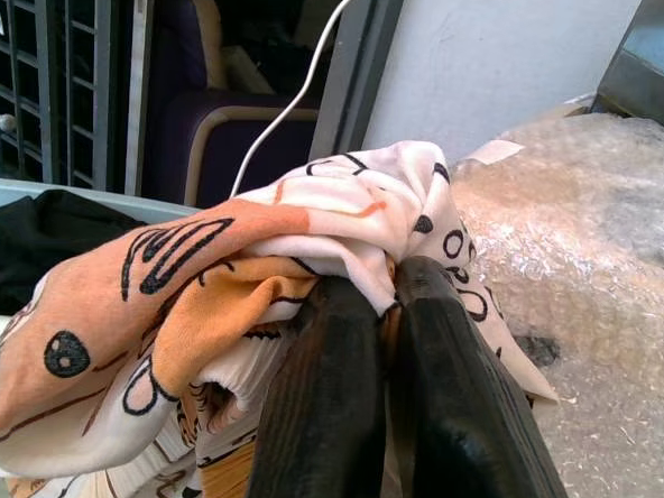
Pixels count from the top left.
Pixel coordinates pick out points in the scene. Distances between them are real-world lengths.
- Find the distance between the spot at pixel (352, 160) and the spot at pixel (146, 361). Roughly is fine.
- 0.07 metres
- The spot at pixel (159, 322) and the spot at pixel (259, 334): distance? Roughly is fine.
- 0.02 metres
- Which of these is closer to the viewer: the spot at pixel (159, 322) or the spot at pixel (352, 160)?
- the spot at pixel (159, 322)
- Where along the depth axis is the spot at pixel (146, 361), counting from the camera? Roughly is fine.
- 0.08 metres
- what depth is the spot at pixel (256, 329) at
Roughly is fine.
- 0.08 metres
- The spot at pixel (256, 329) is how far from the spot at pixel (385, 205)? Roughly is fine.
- 0.03 metres
